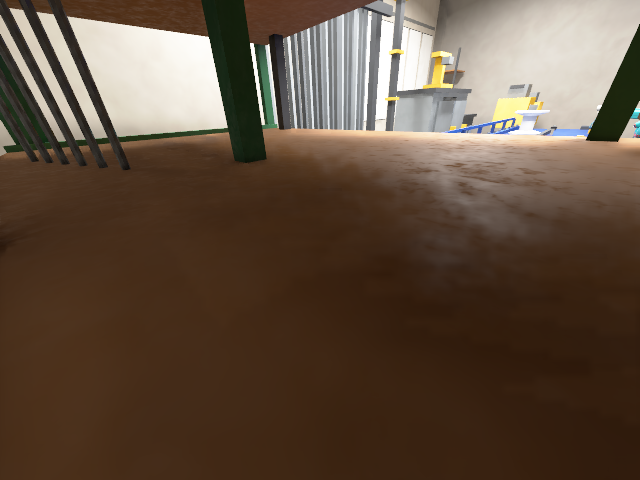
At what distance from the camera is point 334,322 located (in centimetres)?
17.6

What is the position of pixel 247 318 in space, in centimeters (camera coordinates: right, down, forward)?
(-5.6, 6.1, 18.3)

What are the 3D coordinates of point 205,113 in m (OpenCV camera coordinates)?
(-1.834, -2.026, 3.770)

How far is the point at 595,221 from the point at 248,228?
1.483 ft

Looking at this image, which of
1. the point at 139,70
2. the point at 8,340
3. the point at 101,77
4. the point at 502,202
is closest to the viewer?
the point at 8,340

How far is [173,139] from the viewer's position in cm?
169.9

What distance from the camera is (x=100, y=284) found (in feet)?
0.75

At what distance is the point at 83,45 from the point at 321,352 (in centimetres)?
441.5

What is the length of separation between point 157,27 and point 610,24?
8541 mm

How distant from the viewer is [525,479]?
99 millimetres

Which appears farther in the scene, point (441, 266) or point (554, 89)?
point (554, 89)

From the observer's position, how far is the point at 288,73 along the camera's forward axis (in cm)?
251.9

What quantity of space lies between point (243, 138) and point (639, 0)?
877.8 centimetres

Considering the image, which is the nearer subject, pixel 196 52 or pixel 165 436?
pixel 165 436

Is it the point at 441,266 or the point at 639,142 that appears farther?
the point at 639,142

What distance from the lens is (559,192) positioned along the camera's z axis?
1.311 ft

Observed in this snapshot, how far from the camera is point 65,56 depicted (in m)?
2.66

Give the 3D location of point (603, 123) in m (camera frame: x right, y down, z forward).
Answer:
(0.995, -0.409, 0.826)

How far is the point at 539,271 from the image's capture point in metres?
0.22

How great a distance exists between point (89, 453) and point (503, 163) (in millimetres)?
818

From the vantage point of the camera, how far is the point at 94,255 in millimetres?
278

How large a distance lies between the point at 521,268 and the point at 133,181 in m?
0.79

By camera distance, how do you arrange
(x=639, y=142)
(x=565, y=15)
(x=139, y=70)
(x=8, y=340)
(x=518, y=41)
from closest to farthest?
(x=8, y=340) → (x=639, y=142) → (x=139, y=70) → (x=565, y=15) → (x=518, y=41)
